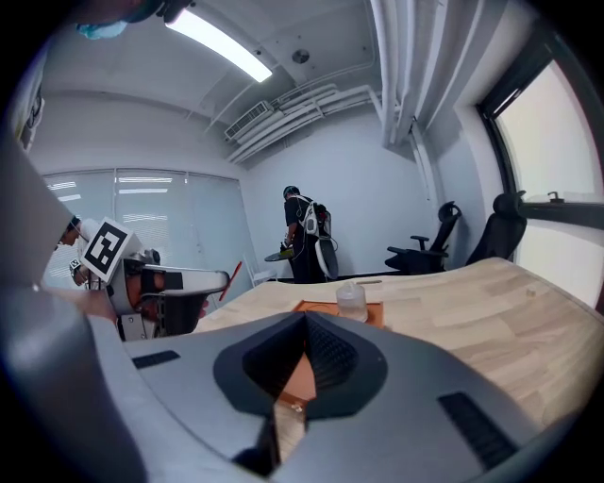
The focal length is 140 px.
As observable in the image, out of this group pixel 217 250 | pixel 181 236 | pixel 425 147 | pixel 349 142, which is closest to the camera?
pixel 425 147

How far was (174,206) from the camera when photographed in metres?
1.587

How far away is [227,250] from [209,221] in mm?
572

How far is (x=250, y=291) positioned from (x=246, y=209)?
232.3cm

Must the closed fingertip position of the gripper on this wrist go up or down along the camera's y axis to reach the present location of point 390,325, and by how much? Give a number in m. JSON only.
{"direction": "down", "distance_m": 0.177}

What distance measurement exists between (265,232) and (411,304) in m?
2.574

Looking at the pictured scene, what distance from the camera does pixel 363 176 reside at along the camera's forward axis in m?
1.883

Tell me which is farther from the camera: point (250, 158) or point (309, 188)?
point (250, 158)

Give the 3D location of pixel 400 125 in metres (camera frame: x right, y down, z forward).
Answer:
(1.086, -1.301, 1.163)

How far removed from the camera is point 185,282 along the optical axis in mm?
123

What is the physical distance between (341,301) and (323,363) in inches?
9.00

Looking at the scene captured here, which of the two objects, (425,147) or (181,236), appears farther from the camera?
(181,236)

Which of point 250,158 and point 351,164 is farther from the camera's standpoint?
point 250,158

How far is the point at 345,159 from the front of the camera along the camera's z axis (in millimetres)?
1949

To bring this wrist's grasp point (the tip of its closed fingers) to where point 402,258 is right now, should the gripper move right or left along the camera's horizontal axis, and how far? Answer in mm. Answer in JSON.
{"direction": "right", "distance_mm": 1003}

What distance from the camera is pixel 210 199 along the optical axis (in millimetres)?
2095

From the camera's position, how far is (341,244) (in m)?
2.179

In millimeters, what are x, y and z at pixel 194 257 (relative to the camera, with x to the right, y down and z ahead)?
(-1596, 233, 1783)

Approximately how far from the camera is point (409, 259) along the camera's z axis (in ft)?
3.947

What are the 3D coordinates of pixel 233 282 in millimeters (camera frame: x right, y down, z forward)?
(-1212, 712, 2255)

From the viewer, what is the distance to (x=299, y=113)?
1.673 metres

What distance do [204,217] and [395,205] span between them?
286.2 centimetres

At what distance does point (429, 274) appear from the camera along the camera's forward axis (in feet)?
1.619

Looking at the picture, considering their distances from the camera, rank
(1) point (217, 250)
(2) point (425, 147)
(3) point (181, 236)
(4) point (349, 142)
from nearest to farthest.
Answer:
(2) point (425, 147) → (3) point (181, 236) → (4) point (349, 142) → (1) point (217, 250)

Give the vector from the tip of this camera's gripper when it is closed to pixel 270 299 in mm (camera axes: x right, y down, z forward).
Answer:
(-161, 238, 565)

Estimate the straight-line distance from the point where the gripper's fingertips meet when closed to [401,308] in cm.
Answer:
43.9

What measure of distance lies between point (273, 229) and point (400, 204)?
2121mm
